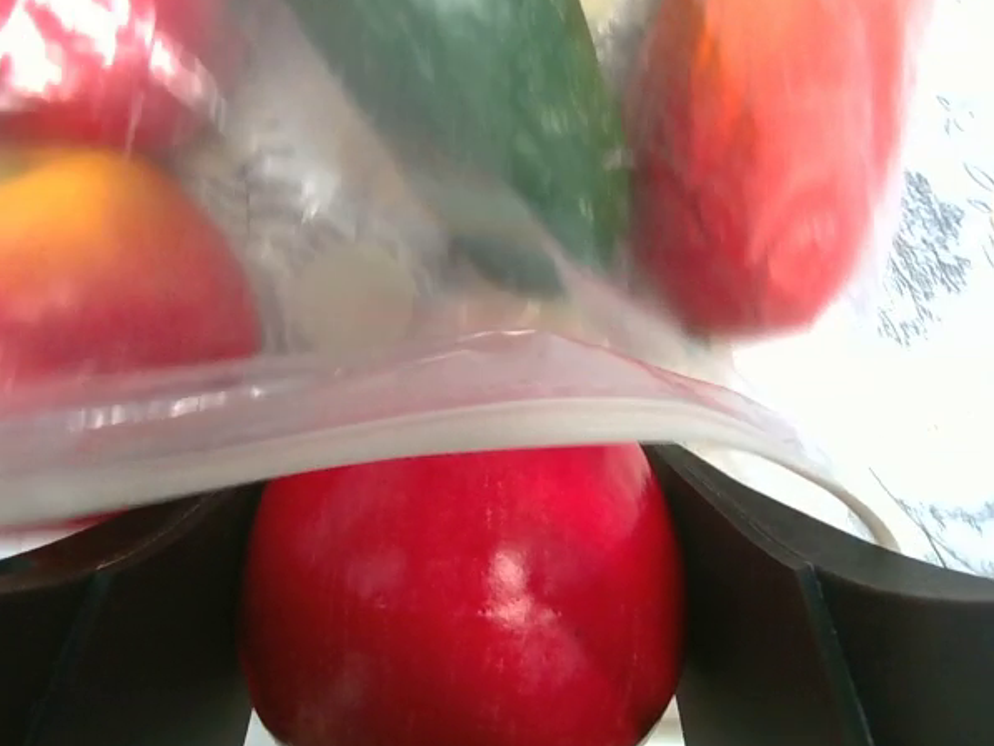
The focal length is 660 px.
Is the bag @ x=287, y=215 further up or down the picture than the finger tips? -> up
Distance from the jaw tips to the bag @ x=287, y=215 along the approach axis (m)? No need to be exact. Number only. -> 0.05
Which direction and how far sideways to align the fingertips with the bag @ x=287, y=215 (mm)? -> 44 left
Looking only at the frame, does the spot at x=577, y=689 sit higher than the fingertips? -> no
